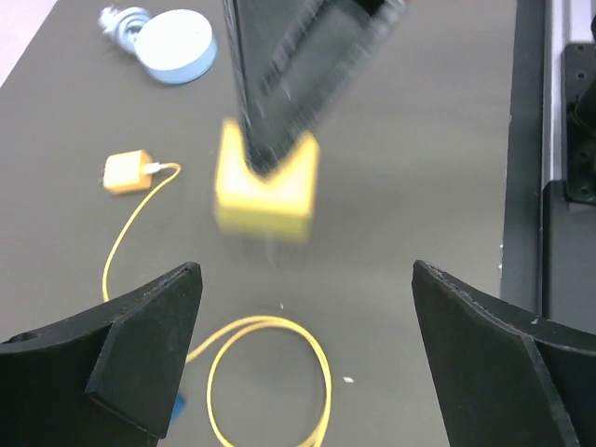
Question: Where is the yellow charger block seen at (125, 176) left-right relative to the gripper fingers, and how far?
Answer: left 8.0 in

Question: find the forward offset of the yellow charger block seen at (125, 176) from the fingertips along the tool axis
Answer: 8.7 in

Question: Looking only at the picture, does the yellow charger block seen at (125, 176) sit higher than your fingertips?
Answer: yes

